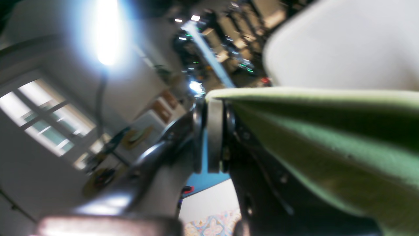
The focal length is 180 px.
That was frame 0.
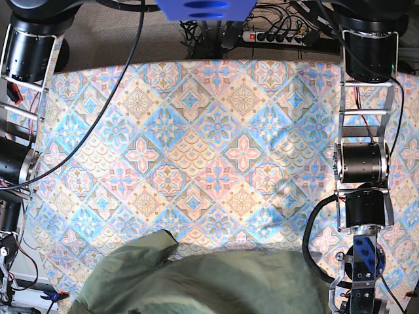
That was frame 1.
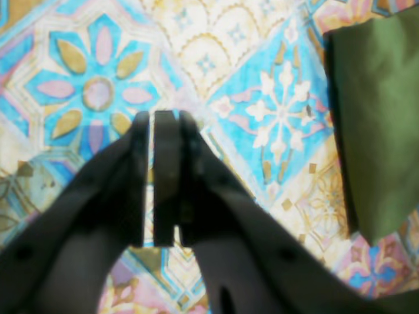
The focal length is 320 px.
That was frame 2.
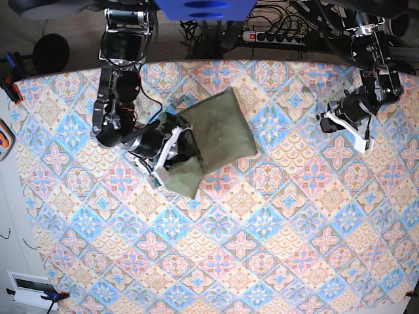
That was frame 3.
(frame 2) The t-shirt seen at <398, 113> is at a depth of 253 millimeters.
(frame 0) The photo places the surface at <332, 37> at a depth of 362 millimeters.
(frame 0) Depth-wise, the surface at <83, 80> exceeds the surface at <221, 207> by 2305 millimeters.
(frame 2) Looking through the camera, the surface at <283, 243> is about 69 millimeters away.
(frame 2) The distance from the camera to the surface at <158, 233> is 97 millimeters.
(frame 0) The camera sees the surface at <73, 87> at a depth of 2975 millimeters.
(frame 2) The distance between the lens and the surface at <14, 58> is 133 millimeters.
